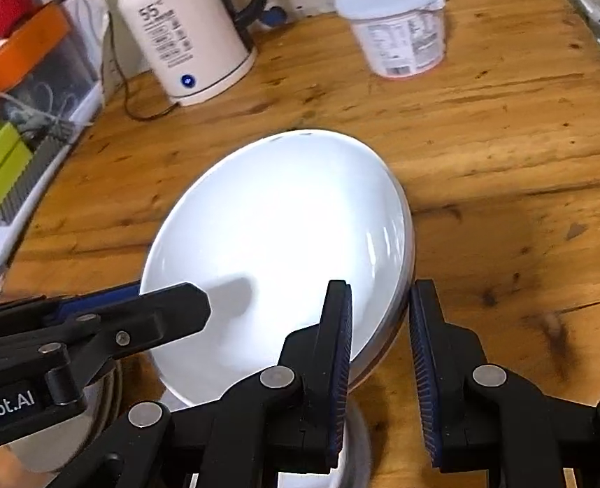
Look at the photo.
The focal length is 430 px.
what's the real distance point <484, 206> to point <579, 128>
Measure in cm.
11.6 cm
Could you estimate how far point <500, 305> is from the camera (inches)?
9.6 in
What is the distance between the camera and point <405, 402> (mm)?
236 mm
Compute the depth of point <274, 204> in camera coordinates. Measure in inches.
7.2 in
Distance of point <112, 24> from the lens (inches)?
23.9 in
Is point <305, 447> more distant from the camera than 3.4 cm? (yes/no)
Yes
